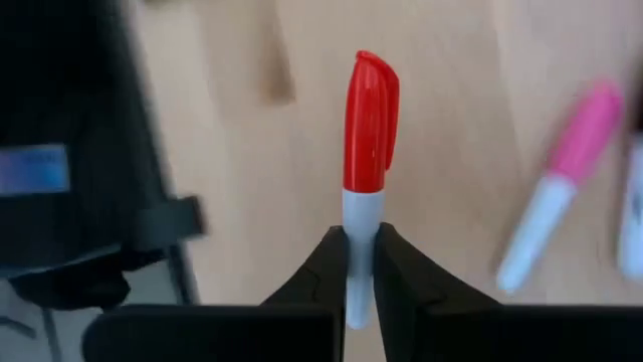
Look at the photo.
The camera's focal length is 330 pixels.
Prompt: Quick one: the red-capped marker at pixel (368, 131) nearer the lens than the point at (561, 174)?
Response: Yep

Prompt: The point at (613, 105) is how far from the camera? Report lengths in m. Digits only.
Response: 0.118

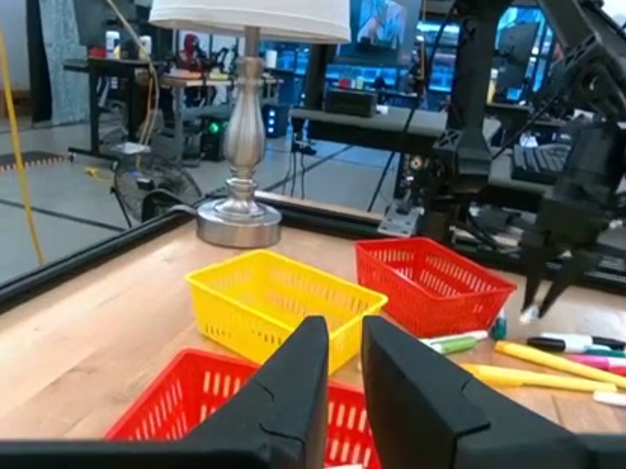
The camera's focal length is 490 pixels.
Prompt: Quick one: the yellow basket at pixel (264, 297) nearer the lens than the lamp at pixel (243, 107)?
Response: Yep

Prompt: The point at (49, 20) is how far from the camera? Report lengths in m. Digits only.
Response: 4.810

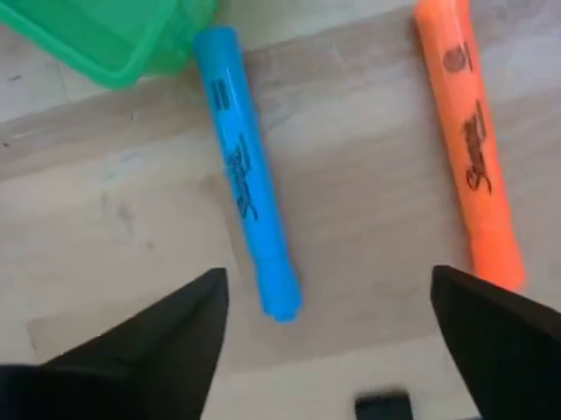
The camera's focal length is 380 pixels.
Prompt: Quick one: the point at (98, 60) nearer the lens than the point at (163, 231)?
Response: Yep

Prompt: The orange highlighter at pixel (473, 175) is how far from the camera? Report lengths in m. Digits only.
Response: 0.145

